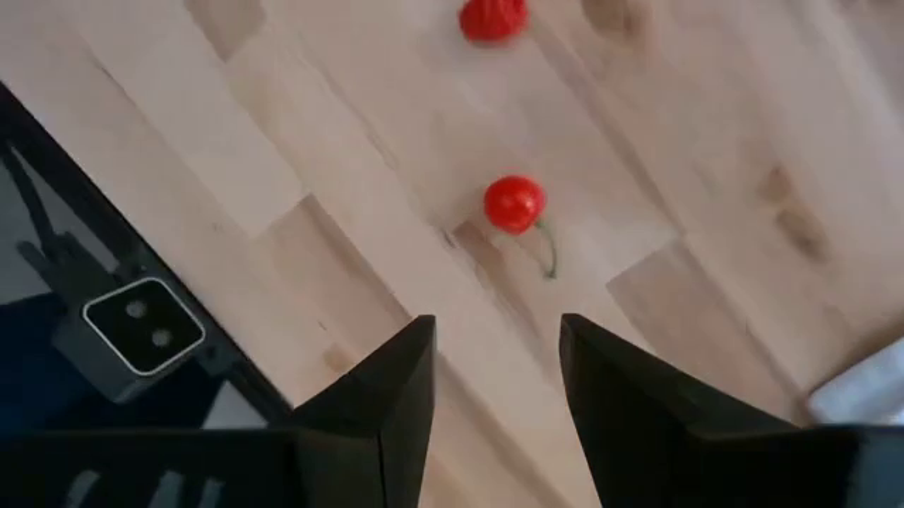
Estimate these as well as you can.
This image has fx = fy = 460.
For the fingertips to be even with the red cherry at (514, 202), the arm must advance 9.1 centimeters.
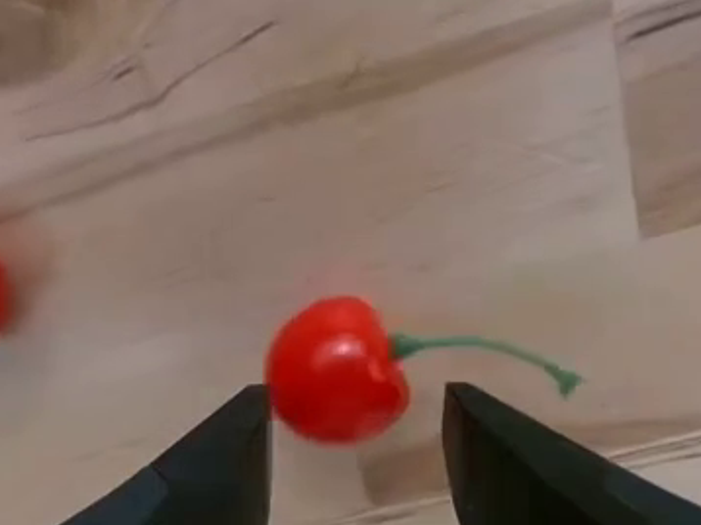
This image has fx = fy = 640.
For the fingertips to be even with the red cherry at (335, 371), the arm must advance 0.6 centimeters.
